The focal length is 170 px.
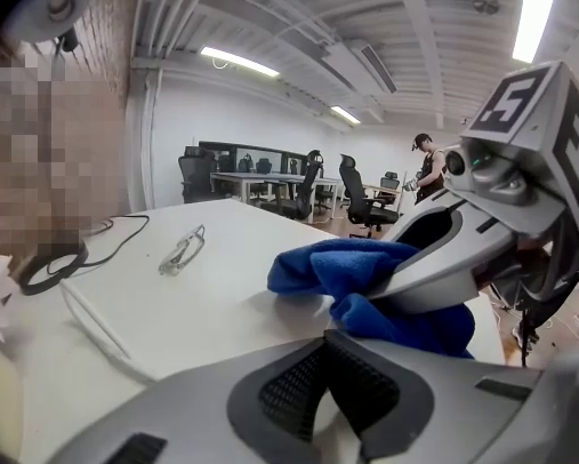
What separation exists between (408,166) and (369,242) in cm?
512.6

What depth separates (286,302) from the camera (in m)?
0.171

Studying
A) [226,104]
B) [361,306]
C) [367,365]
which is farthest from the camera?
[226,104]

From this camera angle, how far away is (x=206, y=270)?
0.720 ft

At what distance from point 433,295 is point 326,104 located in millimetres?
5545

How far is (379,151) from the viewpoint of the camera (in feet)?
14.129

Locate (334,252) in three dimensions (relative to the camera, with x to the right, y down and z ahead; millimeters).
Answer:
(31, 14, 116)

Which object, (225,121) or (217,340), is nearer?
(217,340)

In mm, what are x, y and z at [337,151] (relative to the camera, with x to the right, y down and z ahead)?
(1442, -2604, 5139)

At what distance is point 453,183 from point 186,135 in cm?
406.9

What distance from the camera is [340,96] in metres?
3.589

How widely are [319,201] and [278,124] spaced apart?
92.28 inches

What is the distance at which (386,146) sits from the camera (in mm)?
4180

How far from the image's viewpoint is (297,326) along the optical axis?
5.58 inches

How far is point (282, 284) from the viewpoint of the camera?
0.478 feet

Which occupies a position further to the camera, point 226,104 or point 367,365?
point 226,104

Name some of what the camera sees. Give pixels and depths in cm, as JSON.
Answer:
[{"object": "cloth", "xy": [332, 271], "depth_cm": 10.5}]

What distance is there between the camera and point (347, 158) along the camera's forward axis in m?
2.103
